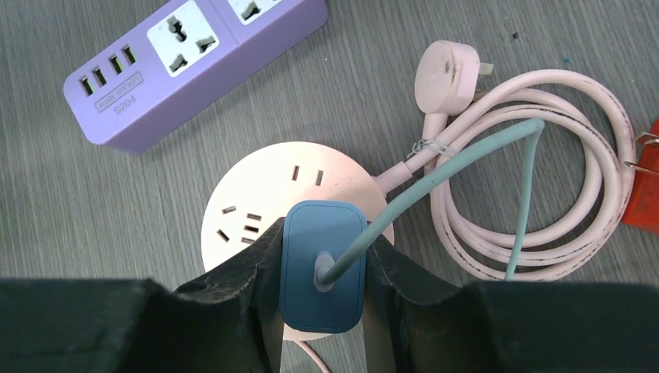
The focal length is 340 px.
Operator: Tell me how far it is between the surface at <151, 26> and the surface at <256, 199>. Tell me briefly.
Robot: As the crow flies, the surface at <151, 26> to the surface at <256, 199> is 4.7 in.
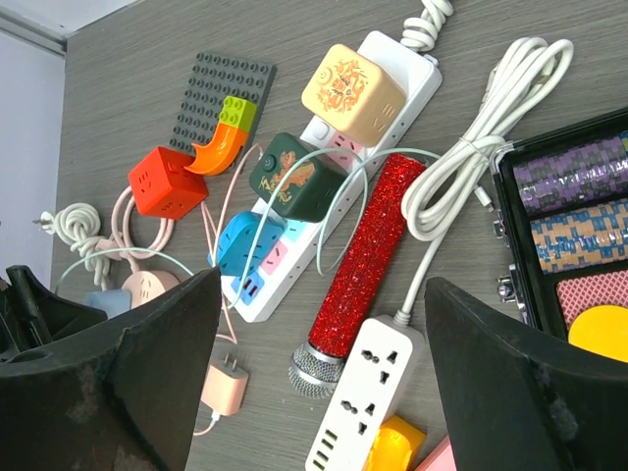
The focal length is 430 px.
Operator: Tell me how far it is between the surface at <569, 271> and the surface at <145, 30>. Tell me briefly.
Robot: As the crow flies, the surface at <569, 271> to the surface at <145, 30> is 24.8 in.
